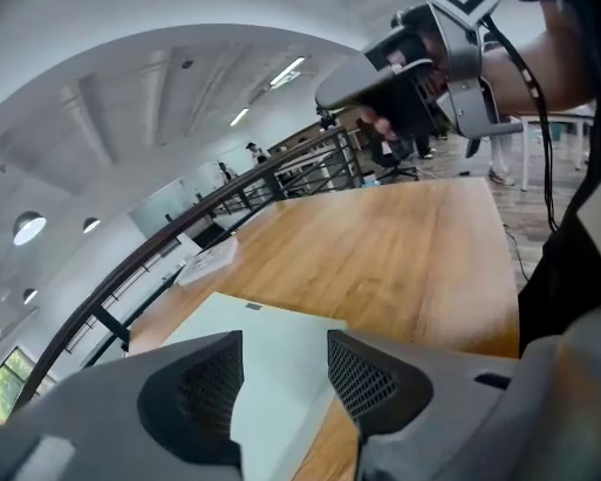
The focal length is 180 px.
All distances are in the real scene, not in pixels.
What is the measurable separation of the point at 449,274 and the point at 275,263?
40.6cm

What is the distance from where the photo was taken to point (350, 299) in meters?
0.300

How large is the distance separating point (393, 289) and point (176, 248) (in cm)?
760.6

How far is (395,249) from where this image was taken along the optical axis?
0.352m

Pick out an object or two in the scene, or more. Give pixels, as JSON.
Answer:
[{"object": "folder", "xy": [268, 354]}]

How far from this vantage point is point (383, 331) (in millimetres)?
225

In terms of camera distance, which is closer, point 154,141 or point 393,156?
point 393,156

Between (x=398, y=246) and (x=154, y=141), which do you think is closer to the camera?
(x=398, y=246)

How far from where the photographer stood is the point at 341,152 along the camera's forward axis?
6.324ft

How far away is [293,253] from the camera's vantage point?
0.504 meters

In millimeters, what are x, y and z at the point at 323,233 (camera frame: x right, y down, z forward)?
(70, -21, 529)

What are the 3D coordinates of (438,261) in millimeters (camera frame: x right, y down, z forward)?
(251, 36, 277)

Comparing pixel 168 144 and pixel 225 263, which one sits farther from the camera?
pixel 168 144

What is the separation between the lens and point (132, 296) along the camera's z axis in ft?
15.333

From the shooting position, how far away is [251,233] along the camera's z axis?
31.29 inches

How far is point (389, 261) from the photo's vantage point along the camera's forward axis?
13.09 inches

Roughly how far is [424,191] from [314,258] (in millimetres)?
411

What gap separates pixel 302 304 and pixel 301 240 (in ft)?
0.826
